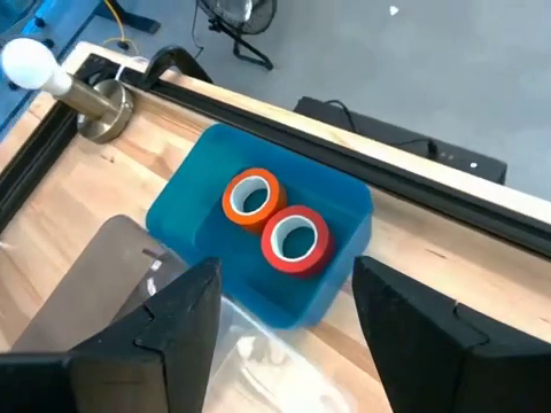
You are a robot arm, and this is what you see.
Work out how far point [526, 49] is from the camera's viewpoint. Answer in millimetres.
Approx. 1288 millimetres
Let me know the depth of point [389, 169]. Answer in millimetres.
Approx. 330 millimetres
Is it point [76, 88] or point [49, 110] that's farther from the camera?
Point [49, 110]
